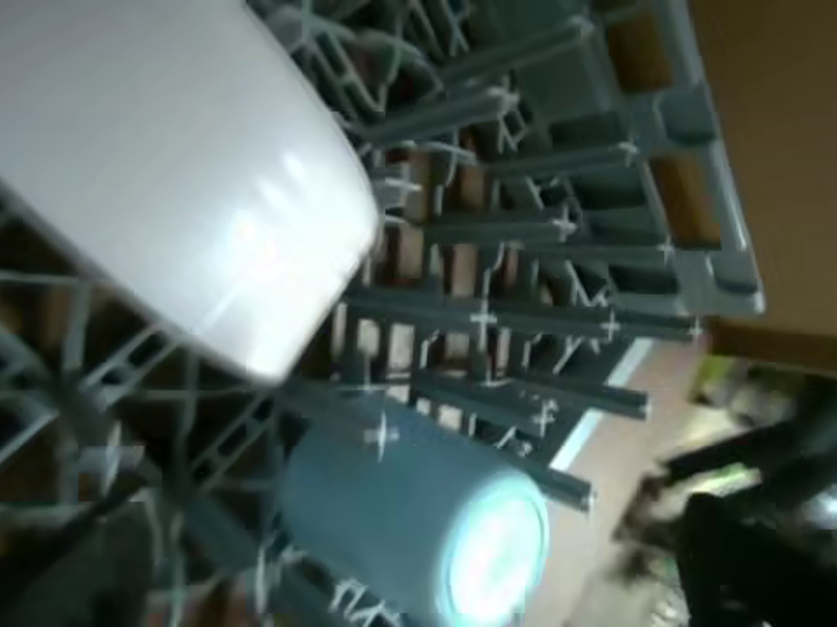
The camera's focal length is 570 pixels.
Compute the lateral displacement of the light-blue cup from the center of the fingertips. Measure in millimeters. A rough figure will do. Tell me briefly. 2 mm left, roughly.
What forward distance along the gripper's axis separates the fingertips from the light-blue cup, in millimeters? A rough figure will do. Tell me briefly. Roughly 69 mm.
